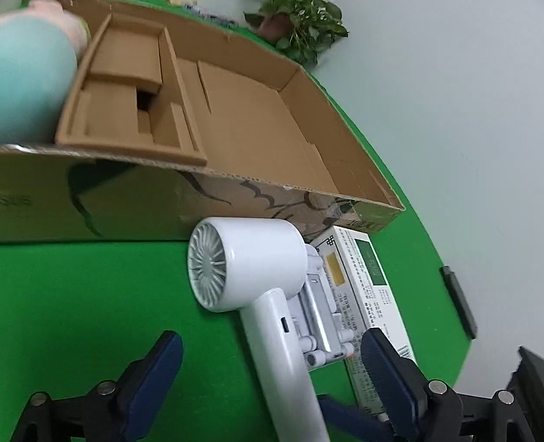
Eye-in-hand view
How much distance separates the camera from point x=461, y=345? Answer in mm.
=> 426 millimeters.
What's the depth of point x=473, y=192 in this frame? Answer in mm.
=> 566 millimeters.
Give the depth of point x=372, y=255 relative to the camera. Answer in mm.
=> 265 millimeters.
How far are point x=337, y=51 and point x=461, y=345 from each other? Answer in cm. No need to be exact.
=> 111 centimeters.
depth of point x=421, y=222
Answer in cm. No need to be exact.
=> 67 centimeters.
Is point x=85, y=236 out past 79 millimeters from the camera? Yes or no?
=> Yes.
